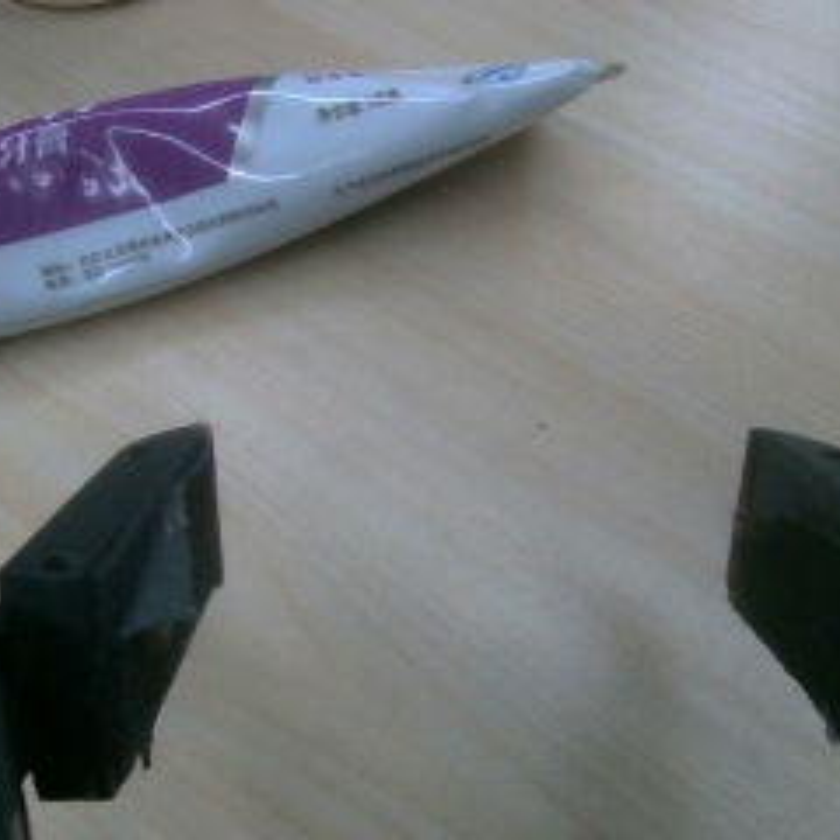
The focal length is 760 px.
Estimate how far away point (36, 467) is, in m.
0.139
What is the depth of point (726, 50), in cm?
19.5
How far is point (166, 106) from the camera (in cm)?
14.2
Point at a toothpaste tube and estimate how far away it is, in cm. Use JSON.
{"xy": [64, 215], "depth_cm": 13.9}
